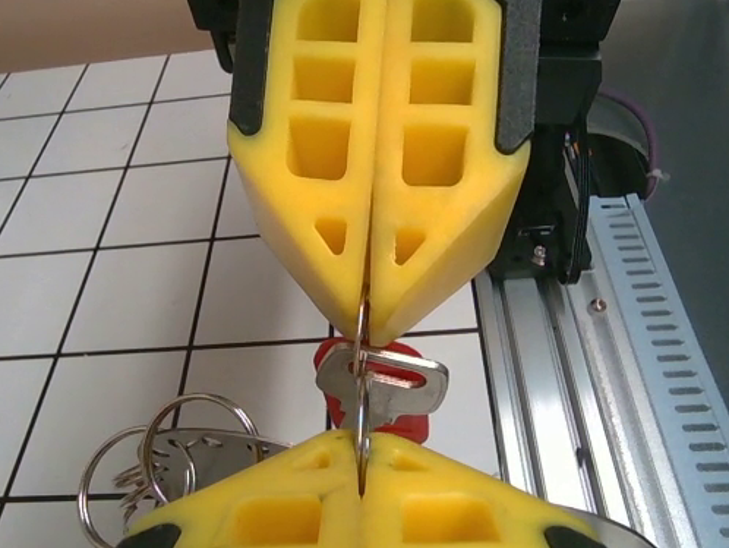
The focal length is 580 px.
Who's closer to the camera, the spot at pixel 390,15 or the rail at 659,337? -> Closer: the spot at pixel 390,15
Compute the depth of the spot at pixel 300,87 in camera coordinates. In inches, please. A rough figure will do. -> It's 4 in away.
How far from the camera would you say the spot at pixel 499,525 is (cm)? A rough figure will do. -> About 7 cm from the camera.
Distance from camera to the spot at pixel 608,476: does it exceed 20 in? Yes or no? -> No.
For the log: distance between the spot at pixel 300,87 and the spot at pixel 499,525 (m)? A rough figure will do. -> 0.07 m or so.
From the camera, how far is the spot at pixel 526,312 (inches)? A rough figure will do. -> Its depth is about 15 in.
